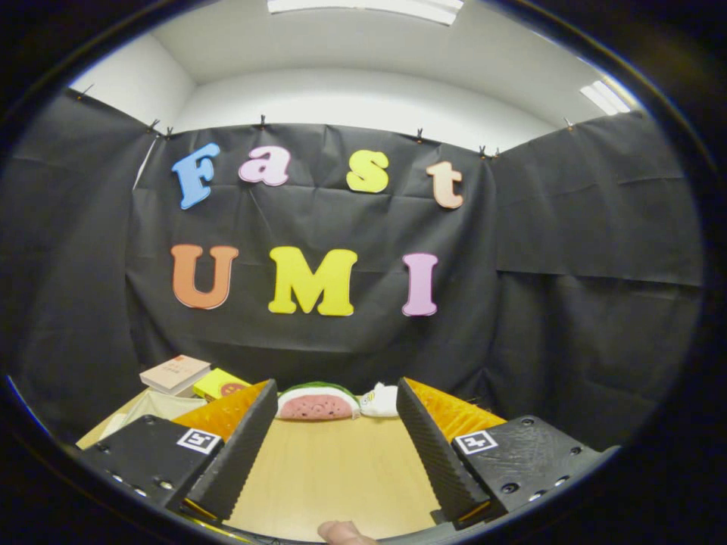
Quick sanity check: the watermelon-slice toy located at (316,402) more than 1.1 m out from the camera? No.
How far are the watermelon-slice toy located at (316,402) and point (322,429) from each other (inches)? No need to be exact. 4 in.
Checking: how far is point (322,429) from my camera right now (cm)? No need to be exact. 58 cm.
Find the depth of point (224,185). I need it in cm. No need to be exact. 93 cm.
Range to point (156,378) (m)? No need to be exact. 0.50 m.
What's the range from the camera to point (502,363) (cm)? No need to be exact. 102 cm.
